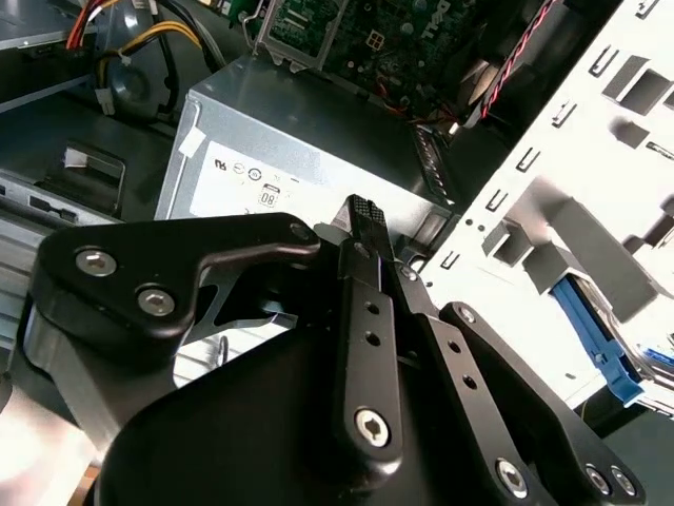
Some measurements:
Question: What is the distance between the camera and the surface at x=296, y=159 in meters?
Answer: ~0.200 meters.

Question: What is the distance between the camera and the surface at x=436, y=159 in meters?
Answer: ~0.274 meters.

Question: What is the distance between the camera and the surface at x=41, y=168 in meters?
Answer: ~0.224 meters.

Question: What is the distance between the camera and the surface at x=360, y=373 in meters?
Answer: ~0.073 meters.

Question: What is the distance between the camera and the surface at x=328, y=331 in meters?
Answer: ~0.093 meters.

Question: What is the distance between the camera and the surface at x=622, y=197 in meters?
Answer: ~0.365 meters.

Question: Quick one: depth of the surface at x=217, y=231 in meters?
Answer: ~0.097 meters.

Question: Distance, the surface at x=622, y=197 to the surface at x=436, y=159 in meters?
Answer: ~0.209 meters.

